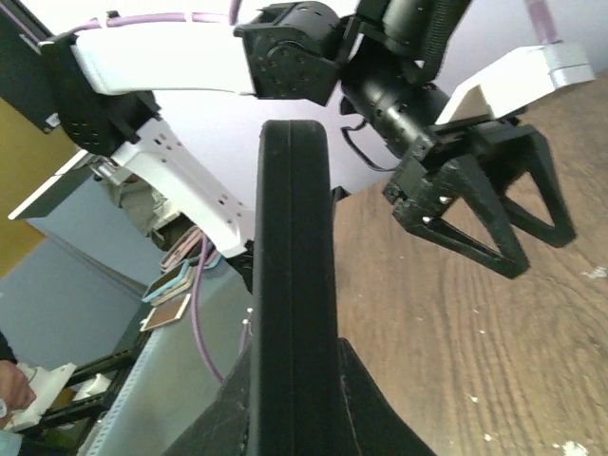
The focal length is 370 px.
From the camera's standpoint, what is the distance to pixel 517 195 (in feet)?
1.534

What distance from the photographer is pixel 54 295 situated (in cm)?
307.4

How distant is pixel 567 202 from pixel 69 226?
3.500 meters

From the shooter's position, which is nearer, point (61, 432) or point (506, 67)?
point (506, 67)

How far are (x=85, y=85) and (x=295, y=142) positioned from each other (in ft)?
1.249

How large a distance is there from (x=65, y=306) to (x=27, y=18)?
3.023 m

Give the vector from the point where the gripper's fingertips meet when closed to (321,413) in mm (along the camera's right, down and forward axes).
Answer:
(1, -10, -46)

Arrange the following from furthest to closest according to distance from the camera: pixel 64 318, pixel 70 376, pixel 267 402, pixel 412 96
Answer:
pixel 64 318 → pixel 70 376 → pixel 412 96 → pixel 267 402

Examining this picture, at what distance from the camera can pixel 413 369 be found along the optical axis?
38.9 cm

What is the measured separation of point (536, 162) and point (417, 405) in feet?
0.807

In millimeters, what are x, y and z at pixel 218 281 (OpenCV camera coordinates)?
(-190, 123, 847)

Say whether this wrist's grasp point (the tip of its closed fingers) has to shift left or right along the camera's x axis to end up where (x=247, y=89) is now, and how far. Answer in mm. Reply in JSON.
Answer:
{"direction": "left", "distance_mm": 48}

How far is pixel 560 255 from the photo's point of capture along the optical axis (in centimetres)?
37.5

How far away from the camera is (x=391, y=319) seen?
0.454 m

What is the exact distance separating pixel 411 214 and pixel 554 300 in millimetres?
207

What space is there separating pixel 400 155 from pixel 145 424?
0.621 meters

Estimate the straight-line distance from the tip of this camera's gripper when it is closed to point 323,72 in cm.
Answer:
23.2

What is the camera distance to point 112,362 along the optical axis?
85.1cm

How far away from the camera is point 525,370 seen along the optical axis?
32.0 centimetres

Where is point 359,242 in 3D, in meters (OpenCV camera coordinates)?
(0.095, 0.024, 0.613)

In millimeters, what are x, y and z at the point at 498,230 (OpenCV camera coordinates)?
(116, 1, 218)

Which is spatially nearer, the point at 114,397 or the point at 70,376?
the point at 114,397

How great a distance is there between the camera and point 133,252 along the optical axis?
10.563 ft

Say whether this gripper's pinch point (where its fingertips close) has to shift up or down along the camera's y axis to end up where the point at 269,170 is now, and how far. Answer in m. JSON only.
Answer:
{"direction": "up", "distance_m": 0.044}

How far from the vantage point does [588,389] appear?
0.284m

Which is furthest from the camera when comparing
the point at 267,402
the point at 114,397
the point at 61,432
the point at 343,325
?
the point at 61,432

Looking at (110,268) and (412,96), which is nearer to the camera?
(412,96)
